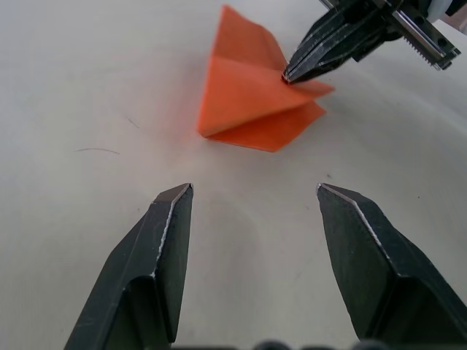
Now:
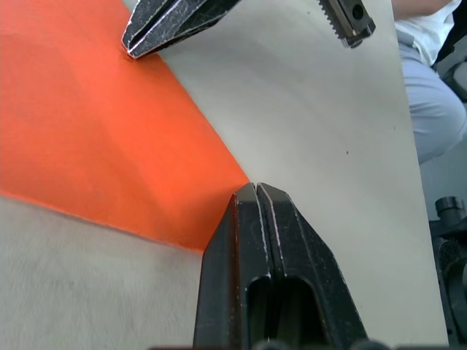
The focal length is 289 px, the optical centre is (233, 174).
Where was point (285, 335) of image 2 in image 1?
on the gripper
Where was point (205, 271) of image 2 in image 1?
on the gripper
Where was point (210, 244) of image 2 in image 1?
on the gripper
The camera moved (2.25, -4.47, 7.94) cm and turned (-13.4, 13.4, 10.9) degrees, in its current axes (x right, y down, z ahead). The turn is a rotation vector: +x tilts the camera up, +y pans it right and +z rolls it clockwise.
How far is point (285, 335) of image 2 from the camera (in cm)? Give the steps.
Match in image 1: it moves with the camera, so can't triangulate
Estimated depth ~ 6.1 cm
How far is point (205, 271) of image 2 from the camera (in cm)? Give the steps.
Match in image 1: it moves with the camera, so can't triangulate
Estimated depth ~ 6.2 cm
